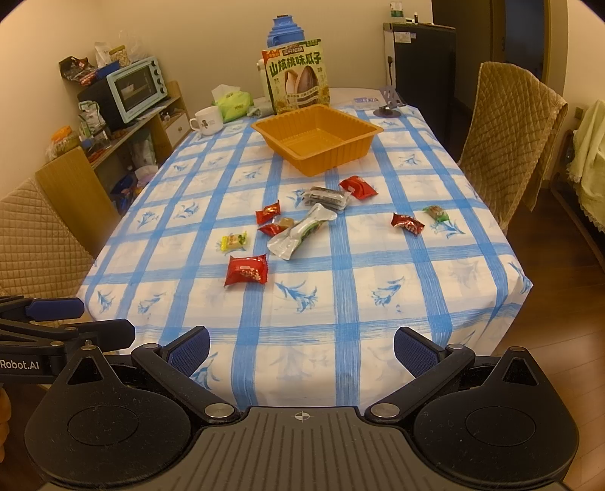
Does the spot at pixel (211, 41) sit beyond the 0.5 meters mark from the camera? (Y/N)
Y.
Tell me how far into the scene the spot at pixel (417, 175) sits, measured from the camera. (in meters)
Somewhere near 0.523 meters.
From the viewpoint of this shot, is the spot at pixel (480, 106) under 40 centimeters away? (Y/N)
N.
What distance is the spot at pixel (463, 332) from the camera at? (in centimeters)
The camera is 32.2 centimeters from the spot at pixel (463, 332).
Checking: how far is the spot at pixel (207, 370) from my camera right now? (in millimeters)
316 millimeters or so.
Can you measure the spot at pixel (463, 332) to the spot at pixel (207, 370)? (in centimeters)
About 33.2 centimeters.
